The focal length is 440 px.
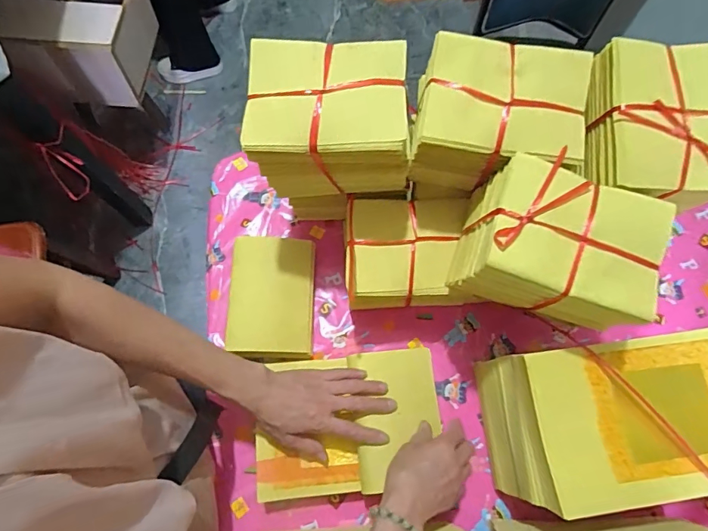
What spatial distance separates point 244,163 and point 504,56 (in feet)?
1.396

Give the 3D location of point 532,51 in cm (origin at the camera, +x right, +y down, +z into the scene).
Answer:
(17.7, -21.3, 43.3)

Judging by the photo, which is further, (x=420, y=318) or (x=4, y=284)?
(x=420, y=318)

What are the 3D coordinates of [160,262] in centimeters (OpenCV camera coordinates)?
(-63.1, -0.9, 142.0)

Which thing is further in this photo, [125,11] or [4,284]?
[125,11]

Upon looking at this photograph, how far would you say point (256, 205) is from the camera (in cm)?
67.6

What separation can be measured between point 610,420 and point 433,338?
0.237 meters

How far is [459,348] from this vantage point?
624mm

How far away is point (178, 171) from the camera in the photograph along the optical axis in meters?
1.500

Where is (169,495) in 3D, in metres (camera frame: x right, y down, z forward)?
(-0.137, 0.172, 0.325)

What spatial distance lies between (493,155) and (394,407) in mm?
311

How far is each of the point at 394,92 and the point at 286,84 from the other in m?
0.108

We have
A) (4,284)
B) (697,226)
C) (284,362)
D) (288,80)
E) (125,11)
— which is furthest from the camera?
(125,11)

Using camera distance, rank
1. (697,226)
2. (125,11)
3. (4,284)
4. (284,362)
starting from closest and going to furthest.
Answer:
(4,284)
(284,362)
(697,226)
(125,11)

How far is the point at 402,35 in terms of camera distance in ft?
5.463

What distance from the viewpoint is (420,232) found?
53.6 centimetres

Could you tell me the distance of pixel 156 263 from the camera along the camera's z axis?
1.421 meters

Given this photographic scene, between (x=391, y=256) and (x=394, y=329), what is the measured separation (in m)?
0.143

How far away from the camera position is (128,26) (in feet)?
3.906

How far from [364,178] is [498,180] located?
146 millimetres

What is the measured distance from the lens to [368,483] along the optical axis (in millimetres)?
499

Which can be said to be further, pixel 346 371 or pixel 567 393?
pixel 346 371

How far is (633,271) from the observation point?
1.322 feet
